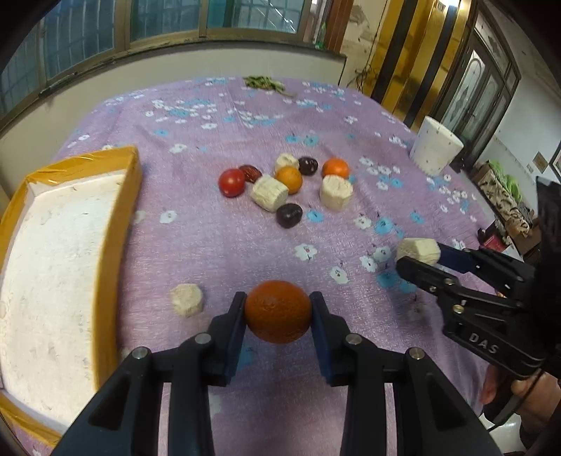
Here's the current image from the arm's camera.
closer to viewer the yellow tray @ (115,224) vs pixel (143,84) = The yellow tray @ (115,224).
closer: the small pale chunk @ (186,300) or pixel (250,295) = Pixel (250,295).
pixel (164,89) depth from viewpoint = 16.1 inches.
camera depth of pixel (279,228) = 8.4 inches.
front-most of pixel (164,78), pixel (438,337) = Pixel (438,337).
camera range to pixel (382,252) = 8.5 inches.
